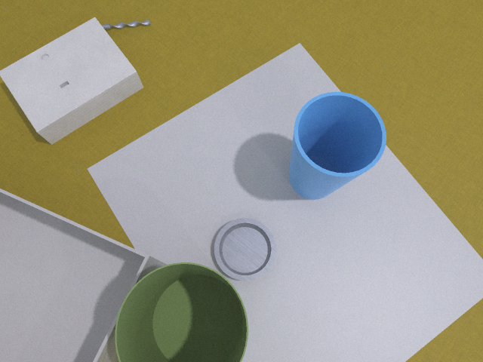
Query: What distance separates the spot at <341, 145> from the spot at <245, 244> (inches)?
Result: Around 5 inches.
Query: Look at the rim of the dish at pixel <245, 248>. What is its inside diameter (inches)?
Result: Around 2 inches.
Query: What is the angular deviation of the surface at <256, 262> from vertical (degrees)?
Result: Around 90°.
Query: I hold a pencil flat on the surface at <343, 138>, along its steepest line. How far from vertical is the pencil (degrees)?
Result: Around 6°.
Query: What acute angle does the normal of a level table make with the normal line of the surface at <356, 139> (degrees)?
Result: Around 84°.
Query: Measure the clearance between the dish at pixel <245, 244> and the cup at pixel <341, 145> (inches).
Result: Around 2 inches.
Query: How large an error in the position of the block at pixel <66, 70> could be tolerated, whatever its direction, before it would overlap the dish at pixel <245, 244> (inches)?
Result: Around 7 inches.
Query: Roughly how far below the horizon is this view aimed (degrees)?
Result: Around 73°.
